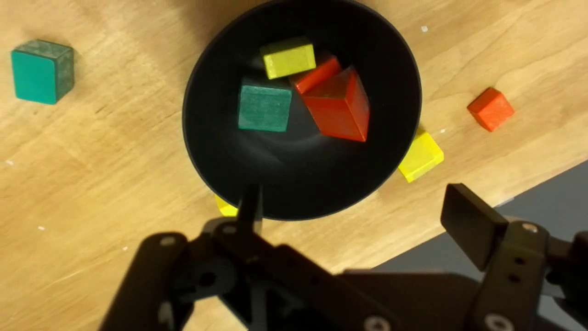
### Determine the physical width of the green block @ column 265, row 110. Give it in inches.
approx. 1.6 in

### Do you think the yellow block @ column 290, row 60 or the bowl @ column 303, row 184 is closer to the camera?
the yellow block

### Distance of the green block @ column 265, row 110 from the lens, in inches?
approx. 10.4 in

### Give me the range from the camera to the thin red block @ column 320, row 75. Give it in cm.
approx. 25.7 cm

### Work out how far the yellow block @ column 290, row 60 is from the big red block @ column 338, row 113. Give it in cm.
approx. 5.2 cm

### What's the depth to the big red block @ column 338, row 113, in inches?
approx. 9.9 in

